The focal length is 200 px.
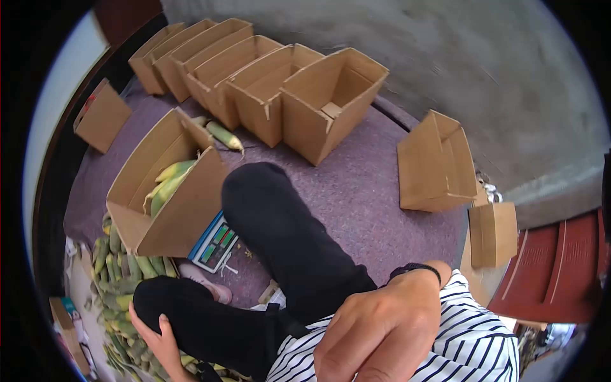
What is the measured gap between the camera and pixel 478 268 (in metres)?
0.759

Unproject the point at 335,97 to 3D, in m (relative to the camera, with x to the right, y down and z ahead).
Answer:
(0.073, -0.475, 0.827)

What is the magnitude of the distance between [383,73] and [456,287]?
692mm

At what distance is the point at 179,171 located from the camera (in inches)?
18.22

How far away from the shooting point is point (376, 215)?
2.557 feet

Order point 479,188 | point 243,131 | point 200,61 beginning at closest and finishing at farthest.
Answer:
point 200,61 → point 243,131 → point 479,188

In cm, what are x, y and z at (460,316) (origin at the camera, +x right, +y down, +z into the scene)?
(17.3, 14.4, 16.0)

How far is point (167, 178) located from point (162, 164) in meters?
0.058

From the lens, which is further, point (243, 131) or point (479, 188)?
point (479, 188)

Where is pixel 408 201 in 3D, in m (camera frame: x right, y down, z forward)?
(0.375, 0.012, 0.764)

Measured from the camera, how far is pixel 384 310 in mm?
93

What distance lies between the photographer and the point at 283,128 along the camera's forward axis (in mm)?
697

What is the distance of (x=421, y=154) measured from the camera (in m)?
0.723

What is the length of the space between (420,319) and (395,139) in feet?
3.049

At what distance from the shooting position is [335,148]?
83.1 centimetres

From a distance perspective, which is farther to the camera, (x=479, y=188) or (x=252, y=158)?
(x=479, y=188)

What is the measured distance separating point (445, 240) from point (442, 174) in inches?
13.14

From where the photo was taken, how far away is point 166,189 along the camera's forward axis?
38.8 cm

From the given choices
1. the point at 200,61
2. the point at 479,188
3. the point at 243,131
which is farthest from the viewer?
the point at 479,188

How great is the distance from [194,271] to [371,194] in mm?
783

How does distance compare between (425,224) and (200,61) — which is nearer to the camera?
(200,61)

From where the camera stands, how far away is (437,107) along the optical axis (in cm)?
72.0

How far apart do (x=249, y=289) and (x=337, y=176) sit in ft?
1.880
